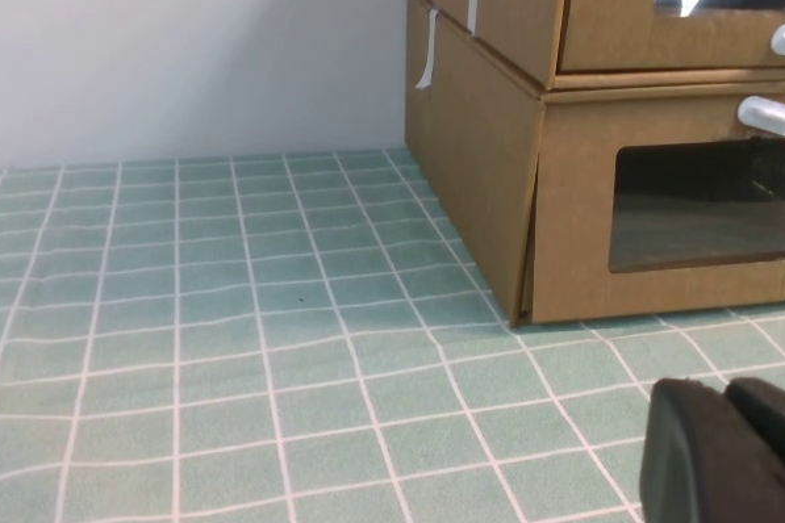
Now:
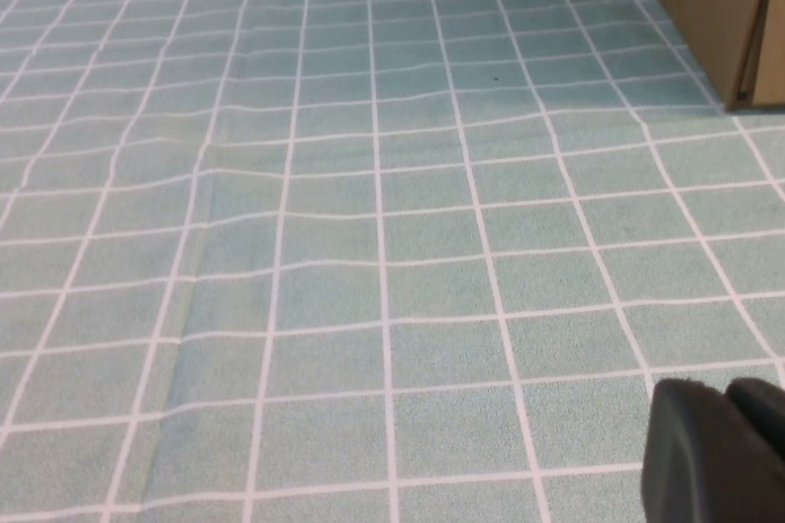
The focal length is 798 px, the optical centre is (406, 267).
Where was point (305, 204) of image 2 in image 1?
[95, 449]
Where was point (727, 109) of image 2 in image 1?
[512, 326]
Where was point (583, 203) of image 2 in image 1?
[384, 429]
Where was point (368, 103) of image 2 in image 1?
[171, 328]
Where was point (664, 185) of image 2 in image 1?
[459, 407]
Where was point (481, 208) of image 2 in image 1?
[284, 441]
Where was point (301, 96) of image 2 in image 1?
[99, 324]
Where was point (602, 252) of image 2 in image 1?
[403, 484]
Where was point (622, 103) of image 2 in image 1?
[419, 322]
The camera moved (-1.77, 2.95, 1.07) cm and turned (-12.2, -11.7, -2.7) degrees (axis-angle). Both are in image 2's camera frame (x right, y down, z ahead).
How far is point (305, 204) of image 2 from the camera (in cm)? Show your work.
Same point in image 1: (95, 449)
Lens distortion: small
Corrected for the turn = (95, 449) rotated by (12.2, 11.7, 2.7) degrees = (273, 260)
Disparity in y = 260 - 204 = 56 px
Pixels from centre = 260 - 267 = -7 px
Depth = (focal length × move down - pixels from centre × move ahead) / disparity = (798 × 2.95 - (-7) × 1.07) / 56 = (2354.1 - (-7.49)) / 56 = 2361.59 / 56 = 42.2 cm
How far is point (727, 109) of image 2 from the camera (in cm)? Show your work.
Same point in image 1: (512, 326)
Lens distortion: small
Corrected for the turn = (512, 326) rotated by (12.2, 11.7, 2.7) degrees = (688, 163)
Disparity in y = 163 - 109 = 54 px
Pixels from centre = 163 - 267 = -104 px
Depth = (focal length × move down - pixels from centre × move ahead) / disparity = (798 × 2.95 - (-104) × 1.07) / 54 = (2354.1 - (-111.28)) / 54 = 2465.38 / 54 = 45.7 cm
